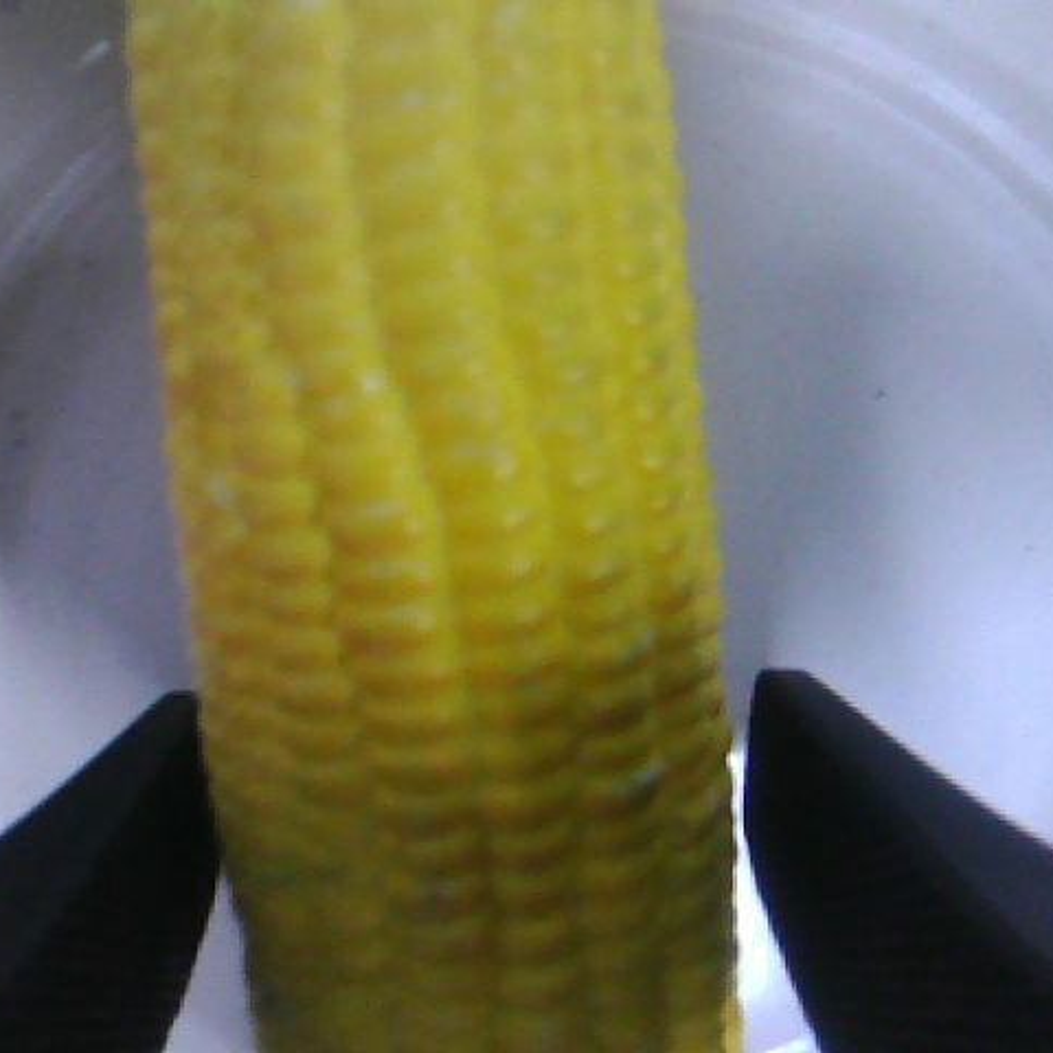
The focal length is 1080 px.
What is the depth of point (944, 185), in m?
0.123
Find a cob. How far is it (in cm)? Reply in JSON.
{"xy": [444, 571], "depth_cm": 8.4}
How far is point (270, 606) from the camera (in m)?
0.087
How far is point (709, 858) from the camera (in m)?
0.094
